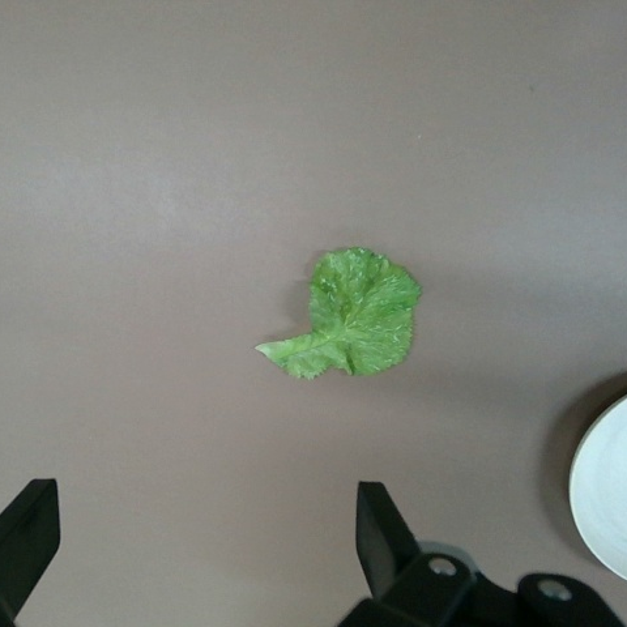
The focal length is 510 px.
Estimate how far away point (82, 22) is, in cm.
50.7
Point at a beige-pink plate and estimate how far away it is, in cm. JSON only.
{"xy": [621, 502], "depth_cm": 50.4}
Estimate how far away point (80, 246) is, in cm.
54.4
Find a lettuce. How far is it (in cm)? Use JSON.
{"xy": [354, 312], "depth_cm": 51.0}
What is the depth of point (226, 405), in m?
0.55
